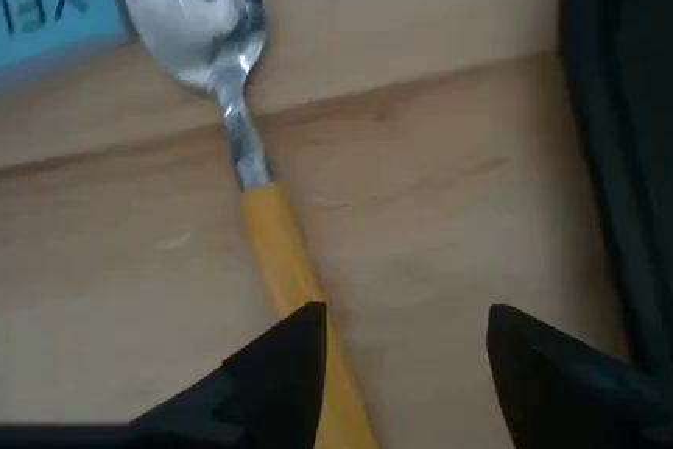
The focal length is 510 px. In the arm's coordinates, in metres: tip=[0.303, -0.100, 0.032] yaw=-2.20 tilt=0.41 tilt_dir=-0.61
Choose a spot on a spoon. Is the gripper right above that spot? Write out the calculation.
Spoon: at (264, 222)
Where the gripper would land: (404, 315)
Gap right in the picture ≈ -0.040 m
Gap up in the picture ≈ 0.026 m
Picture right, in the arm's axes = (cos(yaw), sin(yaw)) = (cos(-2.20), sin(-2.20)) = (-0.589, -0.808)
Picture up, in the arm's axes = (-sin(yaw), cos(yaw)) = (0.808, -0.589)
Move = gap right * picture right + gap up * picture up = -0.040 * (-0.589, -0.808) + 0.026 * (0.808, -0.589) = (0.045, 0.017) m
Goal = tip + move = (0.303, -0.100) + (0.045, 0.017) = (0.348, -0.083) m
Length of the move = sqrt(0.045^2 + 0.017^2) = 0.048 m
Lined up (within 0.02 m)? 0.048 >= 0.02, so no
